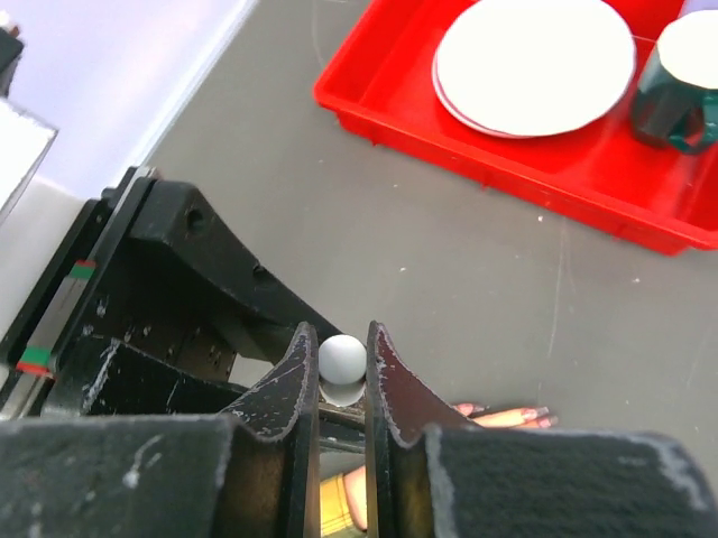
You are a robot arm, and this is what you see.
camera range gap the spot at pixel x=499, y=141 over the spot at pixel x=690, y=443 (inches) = 5
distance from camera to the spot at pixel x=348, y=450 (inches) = 7
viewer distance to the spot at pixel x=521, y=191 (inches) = 19
